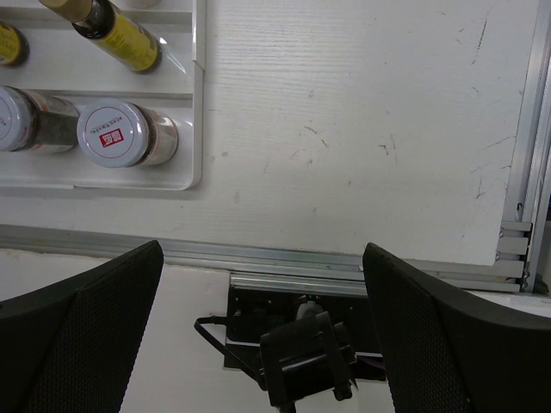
- the tiny yellow bottle at 98,21 along-axis offset from the jaw tips: 20.0 cm.
- the tiny yellow bottle at 98,21 sideways correction: Left 13.5 cm.
